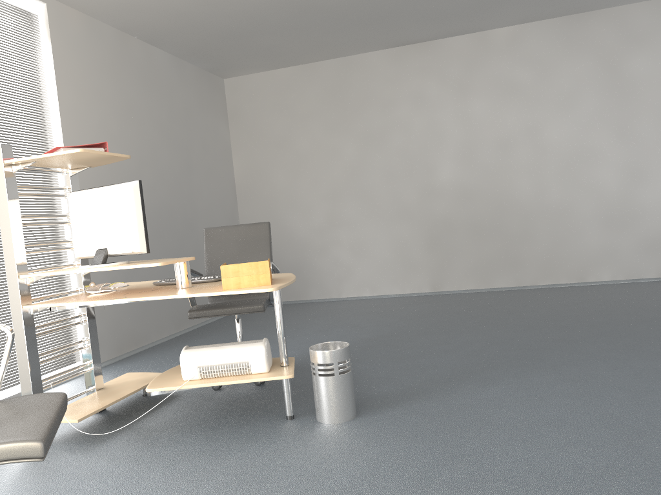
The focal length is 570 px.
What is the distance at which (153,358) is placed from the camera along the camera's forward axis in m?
4.86

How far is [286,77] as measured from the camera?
722cm

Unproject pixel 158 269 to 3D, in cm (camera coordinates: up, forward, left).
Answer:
(-22, 565, 170)

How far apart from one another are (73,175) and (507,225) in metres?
4.82

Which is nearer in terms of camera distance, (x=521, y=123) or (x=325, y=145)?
(x=521, y=123)

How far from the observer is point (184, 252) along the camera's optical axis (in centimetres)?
614

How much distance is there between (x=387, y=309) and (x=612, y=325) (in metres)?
2.36

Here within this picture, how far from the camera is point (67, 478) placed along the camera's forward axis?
2.50 m

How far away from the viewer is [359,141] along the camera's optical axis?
277 inches

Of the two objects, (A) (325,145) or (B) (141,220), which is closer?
(B) (141,220)

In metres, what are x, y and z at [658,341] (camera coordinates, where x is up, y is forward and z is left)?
(-0.62, 3.74, -2.14)

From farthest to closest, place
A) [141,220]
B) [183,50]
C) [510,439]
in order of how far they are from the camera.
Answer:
[183,50] > [141,220] > [510,439]

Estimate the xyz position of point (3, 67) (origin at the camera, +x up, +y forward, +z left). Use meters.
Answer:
(1.30, 4.12, 2.35)

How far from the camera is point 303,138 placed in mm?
7222

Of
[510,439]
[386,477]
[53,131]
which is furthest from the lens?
[53,131]

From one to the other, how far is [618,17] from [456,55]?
5.68ft

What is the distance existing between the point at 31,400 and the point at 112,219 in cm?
135

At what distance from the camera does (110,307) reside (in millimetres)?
4901

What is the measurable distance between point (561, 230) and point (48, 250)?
533 centimetres

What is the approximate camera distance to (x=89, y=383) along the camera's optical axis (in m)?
3.42

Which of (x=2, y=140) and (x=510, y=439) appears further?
(x=2, y=140)

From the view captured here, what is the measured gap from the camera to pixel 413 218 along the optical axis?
6.91 m

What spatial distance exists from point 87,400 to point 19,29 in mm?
2890
